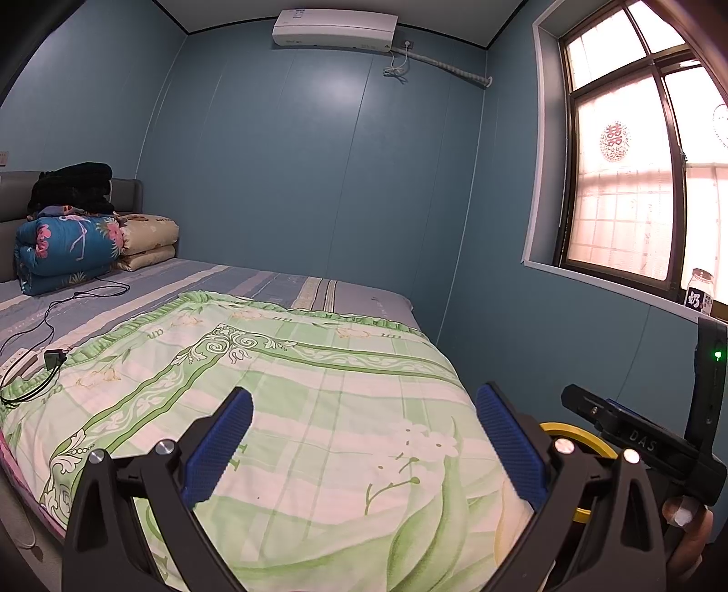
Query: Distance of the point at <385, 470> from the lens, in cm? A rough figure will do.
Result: 37 centimetres
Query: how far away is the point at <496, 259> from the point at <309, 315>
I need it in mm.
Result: 974 millimetres
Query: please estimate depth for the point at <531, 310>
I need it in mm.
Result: 947 millimetres
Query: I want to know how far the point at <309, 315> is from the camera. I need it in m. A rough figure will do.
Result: 0.97 metres
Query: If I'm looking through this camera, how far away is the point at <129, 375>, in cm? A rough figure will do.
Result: 42 centimetres
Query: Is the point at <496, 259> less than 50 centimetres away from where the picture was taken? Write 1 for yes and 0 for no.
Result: 0
